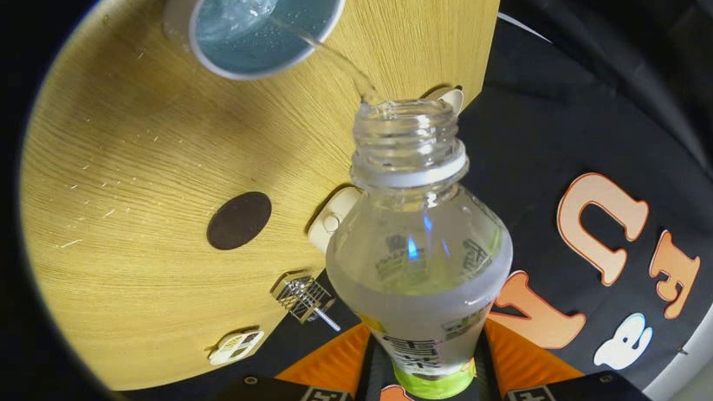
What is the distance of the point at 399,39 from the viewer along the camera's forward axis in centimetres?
30.4

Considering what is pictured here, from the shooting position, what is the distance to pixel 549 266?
0.571m

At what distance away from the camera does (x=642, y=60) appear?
0.375 metres

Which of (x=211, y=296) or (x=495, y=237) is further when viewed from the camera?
(x=211, y=296)

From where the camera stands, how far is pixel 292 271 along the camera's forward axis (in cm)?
58.5

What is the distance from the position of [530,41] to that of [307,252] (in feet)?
3.466

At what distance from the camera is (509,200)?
2.122ft

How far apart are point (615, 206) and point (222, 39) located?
0.931 m

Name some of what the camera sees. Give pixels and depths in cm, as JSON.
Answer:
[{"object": "bottle", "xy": [418, 251], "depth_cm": 7.3}, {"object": "cup", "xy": [268, 13], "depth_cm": 14.4}, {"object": "dark coaster", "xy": [239, 220], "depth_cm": 33.2}]

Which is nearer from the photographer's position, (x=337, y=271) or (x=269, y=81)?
(x=337, y=271)

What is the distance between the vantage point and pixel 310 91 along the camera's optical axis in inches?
10.79

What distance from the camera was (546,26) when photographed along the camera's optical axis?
1.920ft

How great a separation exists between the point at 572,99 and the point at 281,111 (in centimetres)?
88.9

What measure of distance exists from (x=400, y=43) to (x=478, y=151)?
1.612 feet

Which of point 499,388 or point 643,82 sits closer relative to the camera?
point 499,388

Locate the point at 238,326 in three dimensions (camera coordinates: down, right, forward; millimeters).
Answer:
(297, -272, 518)

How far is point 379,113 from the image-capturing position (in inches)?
2.75

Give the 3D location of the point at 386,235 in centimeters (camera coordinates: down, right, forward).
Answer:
(1.1, 0.8, 7.7)
